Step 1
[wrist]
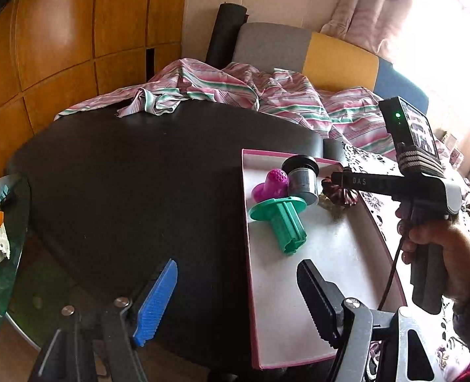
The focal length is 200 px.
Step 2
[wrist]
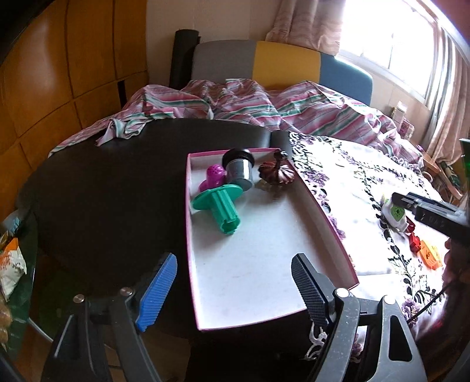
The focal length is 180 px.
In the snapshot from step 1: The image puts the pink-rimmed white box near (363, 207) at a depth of 27 cm.
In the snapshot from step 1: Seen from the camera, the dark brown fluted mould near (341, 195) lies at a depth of 27 cm.
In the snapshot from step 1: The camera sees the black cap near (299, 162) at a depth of 28 cm.
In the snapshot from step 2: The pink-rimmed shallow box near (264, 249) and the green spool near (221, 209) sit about 8 cm from each other.
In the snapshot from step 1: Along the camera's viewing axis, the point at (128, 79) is 88 cm out.
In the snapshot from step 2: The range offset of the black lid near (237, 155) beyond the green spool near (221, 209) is 6 cm.
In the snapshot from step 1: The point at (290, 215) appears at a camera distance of 22 cm.
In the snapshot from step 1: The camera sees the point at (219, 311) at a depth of 18 cm.
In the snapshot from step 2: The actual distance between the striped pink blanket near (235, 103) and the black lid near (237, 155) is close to 50 cm.
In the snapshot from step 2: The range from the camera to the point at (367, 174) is 40 cm.
